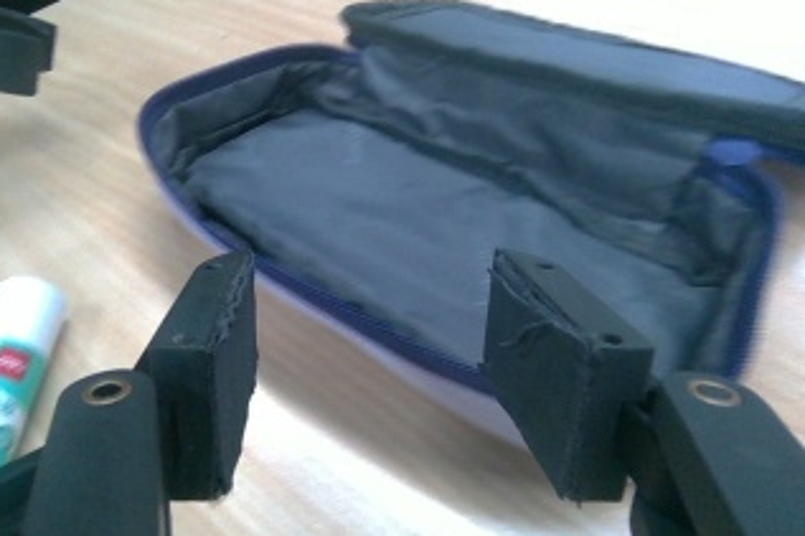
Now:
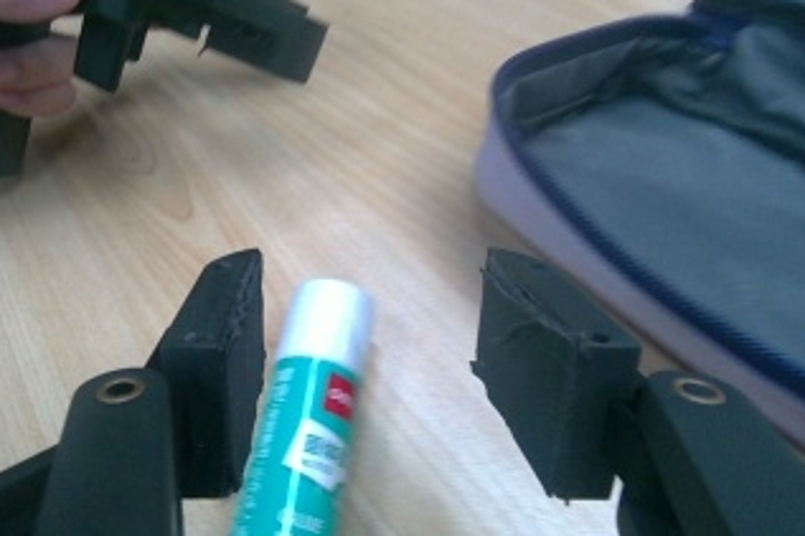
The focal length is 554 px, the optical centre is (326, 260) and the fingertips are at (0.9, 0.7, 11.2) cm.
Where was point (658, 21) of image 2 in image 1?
[299, 48]
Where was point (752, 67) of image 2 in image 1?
[374, 76]
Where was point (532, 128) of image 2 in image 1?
[212, 142]
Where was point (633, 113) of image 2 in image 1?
[298, 120]
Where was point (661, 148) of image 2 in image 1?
[312, 144]
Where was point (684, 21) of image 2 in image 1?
[323, 47]
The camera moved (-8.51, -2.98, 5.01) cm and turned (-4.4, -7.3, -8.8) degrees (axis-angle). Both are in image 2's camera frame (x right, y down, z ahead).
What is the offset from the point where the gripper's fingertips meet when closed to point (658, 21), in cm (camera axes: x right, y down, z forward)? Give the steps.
In image 1: (299, 48)
Lens distortion: small
Corrected for the turn = (299, 48) rotated by (4.4, 7.3, 8.8) degrees = (407, 0)
Shift in x = 407 - 658 = -251 px
Pixels from centre = 407 - 326 = 81 px
Depth = (focal length * move right - pixels from centre * move ahead) / shift = (554 * (-8.51) - 81 * 5.01) / (-251) = (-4714.54 - 405.81) / (-251) = -5120.35 / (-251) = 20.4 cm
Right of the camera: about 12.4 cm
Down from the camera: about -8.9 cm
From the fingertips = (right, down, depth) - fingertips = (12.4, -8.9, 20.4) - (0.9, 0.7, 11.2) = (11.5, -9.6, 9.2) cm
Would closing now pinch that exact spot? no
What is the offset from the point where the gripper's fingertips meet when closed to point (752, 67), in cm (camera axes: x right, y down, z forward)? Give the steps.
In image 1: (374, 76)
Lens distortion: small
Corrected for the turn = (374, 76) rotated by (4.4, 7.3, 8.8) degrees = (481, 38)
Shift in x = 481 - 752 = -271 px
Pixels from centre = 481 - 326 = 155 px
Depth = (focal length * move right - pixels from centre * move ahead) / shift = (554 * (-8.51) - 155 * 5.01) / (-271) = (-4714.54 - 776.55) / (-271) = -5491.09 / (-271) = 20.3 cm
Right of the camera: about 15.8 cm
Down from the camera: about -7.2 cm
From the fingertips = (right, down, depth) - fingertips = (15.8, -7.2, 20.3) - (0.9, 0.7, 11.2) = (14.9, -7.9, 9.1) cm
Would closing now pinch that exact spot? no
